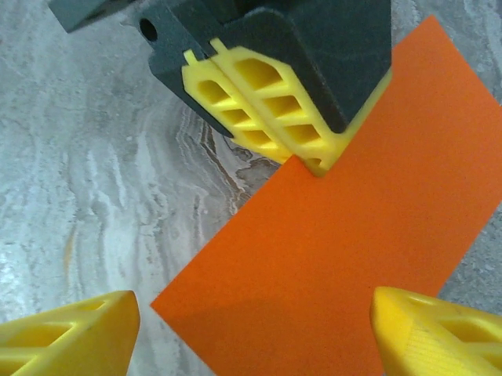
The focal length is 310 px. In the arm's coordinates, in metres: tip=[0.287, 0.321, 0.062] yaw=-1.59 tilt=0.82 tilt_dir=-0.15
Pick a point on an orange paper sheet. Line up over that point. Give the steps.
Orange paper sheet: pixel (271, 301)
Where the gripper would land: (252, 304)
Gap right in the image ~ 0.006 m
Gap up in the image ~ 0.001 m
Image right, in the arm's axes = (cos(yaw), sin(yaw)) = (cos(-1.59), sin(-1.59)) = (-0.019, -1.000)
Image up, in the arm's axes = (-sin(yaw), cos(yaw)) = (1.000, -0.019)
Move = gap right * image right + gap up * image up = 0.006 * (-0.019, -1.000) + 0.001 * (1.000, -0.019) = (0.001, -0.006) m
New position = tip + move = (0.287, 0.321) + (0.001, -0.006) = (0.288, 0.315) m
Length of the move = sqrt(0.001**2 + (-0.006)**2) = 0.006 m
Lined up before the move (within 0.02 m)? 0.006 < 0.02, so yes
